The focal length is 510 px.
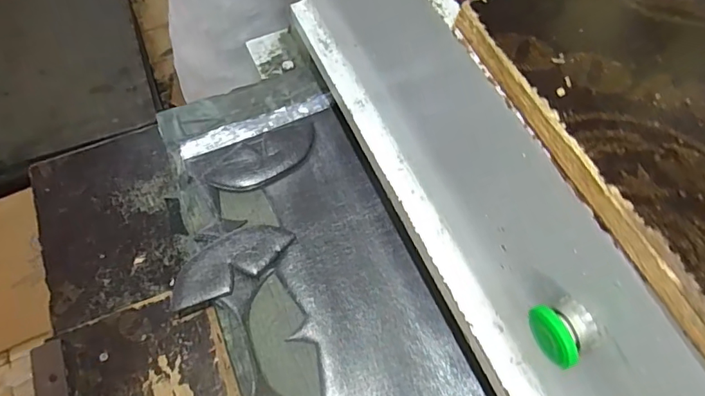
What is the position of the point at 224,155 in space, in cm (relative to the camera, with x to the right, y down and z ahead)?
(-15.7, -5.2, 62.1)

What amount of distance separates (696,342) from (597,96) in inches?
4.99

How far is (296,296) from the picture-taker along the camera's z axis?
54.0cm

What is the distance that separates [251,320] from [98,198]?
10.59 inches

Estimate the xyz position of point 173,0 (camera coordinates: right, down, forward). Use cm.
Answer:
(-38.3, -42.3, 108.5)

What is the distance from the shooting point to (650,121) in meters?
0.259

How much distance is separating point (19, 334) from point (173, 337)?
1416mm

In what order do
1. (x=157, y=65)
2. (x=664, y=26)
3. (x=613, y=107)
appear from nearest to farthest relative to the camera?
1. (x=613, y=107)
2. (x=664, y=26)
3. (x=157, y=65)

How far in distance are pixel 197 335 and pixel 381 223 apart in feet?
0.759

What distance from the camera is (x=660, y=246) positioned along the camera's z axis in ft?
0.733

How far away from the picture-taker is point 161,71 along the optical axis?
222.0 centimetres

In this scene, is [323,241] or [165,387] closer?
[165,387]

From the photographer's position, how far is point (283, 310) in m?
0.538

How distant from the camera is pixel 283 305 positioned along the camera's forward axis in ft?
1.775

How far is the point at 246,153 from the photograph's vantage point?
618 millimetres

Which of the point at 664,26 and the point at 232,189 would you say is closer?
the point at 664,26

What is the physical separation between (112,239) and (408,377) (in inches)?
15.18

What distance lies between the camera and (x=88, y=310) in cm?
56.7

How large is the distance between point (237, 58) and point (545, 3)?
92.8cm

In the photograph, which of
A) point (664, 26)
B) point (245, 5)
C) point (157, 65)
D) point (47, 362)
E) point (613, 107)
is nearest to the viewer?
point (613, 107)

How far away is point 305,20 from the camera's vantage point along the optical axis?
61.8 centimetres

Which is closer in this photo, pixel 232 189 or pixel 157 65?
pixel 232 189

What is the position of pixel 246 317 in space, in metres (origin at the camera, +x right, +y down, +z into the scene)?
(-0.111, 0.125, 0.529)
